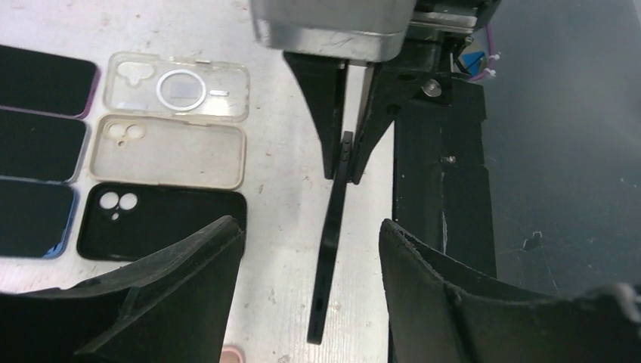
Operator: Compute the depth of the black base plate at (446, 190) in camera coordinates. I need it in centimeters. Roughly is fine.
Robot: around 42 cm
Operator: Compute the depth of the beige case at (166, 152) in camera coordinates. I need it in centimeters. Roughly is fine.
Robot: around 35 cm
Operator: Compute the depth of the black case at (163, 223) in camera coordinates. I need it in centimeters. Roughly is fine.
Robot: around 33 cm
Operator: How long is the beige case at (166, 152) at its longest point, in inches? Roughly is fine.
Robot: around 6 in
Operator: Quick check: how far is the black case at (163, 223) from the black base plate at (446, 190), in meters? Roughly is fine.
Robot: around 0.33 m
